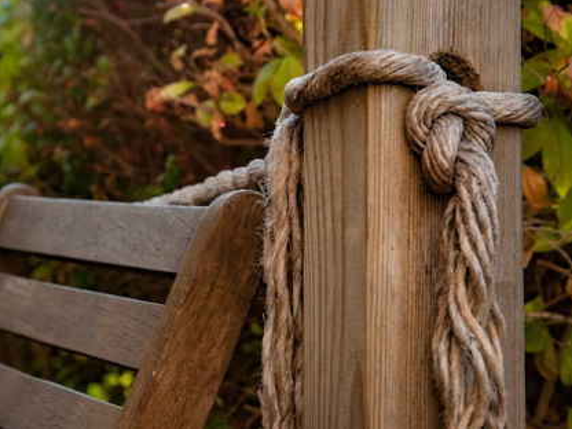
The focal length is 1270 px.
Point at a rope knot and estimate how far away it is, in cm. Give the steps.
Pixel: (447, 129)
Edge pixels: (436, 191), (455, 83)
Size in pixels = √((455 - 436)² + (191 - 83)²) = 110 px
True size ≈ 7.4 cm
Distance = focal length × true size / size in pixels = 1270 × 7.4 / 110 = 85.4 cm
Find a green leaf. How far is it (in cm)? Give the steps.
Pixel: (535, 329)
Edge pixels: (534, 299), (536, 352)
Size in pixels = √((536 - 534)² + (352 - 299)²) = 53 px
True size ≈ 5.0 cm
Distance = focal length × true size / size in pixels = 1270 × 5.0 / 53 = 119.8 cm
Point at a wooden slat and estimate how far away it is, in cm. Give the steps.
Pixel: (101, 230)
Edge pixels: (2, 224), (189, 238)
Size in pixels = √((189 - 2)² + (238 - 224)²) = 188 px
True size ≈ 17.0 cm
Distance = focal length × true size / size in pixels = 1270 × 17.0 / 188 = 114.8 cm
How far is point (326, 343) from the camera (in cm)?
88.4
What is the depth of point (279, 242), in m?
0.920
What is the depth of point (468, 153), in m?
0.850
